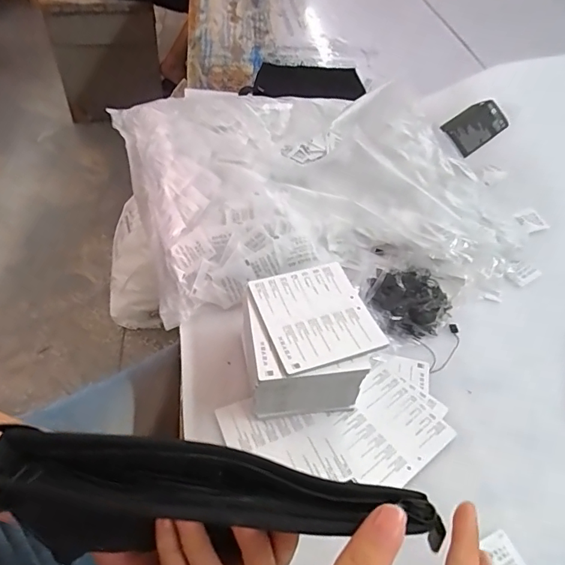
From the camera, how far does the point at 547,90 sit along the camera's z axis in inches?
32.47

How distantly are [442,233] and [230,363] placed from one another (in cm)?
29.0

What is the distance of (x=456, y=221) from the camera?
21.63 inches

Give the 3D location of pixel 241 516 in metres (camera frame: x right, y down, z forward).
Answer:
(-0.018, 0.100, 0.197)

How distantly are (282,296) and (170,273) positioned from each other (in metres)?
0.145

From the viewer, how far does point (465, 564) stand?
199 mm

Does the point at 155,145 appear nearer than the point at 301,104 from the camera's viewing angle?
Yes

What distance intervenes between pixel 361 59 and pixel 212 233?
662 millimetres

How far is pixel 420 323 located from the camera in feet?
1.578

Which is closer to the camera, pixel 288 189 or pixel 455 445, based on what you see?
pixel 455 445

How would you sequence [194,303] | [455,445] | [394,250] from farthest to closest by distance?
[394,250] → [194,303] → [455,445]

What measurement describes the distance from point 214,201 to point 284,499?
351 mm

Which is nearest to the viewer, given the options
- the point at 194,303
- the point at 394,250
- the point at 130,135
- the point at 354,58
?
the point at 194,303

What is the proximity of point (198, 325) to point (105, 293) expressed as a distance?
107.5 centimetres

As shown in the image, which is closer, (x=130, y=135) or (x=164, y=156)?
(x=164, y=156)

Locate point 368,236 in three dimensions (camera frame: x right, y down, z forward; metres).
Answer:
(0.101, -0.055, 0.543)

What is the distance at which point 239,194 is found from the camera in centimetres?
50.8

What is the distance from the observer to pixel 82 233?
5.182 feet

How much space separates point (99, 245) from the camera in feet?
5.030

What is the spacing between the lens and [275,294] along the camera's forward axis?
40.9cm

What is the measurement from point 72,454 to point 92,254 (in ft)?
4.698

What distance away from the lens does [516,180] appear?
670 mm

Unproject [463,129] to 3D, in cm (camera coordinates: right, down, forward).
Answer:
(27.6, -23.3, 70.3)
